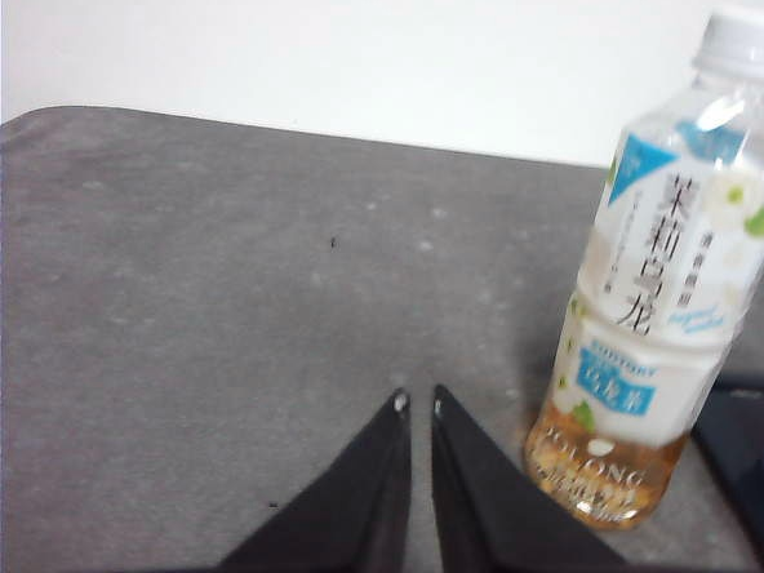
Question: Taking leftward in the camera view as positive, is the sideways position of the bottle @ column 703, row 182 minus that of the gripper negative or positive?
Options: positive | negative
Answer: negative

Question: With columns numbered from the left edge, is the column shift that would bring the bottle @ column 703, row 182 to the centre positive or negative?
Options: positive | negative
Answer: negative

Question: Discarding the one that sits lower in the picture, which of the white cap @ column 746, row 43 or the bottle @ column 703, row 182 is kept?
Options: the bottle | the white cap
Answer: the white cap

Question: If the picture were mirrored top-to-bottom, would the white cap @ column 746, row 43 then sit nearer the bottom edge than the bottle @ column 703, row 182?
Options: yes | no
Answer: yes

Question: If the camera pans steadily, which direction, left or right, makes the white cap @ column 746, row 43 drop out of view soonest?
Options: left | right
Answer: left

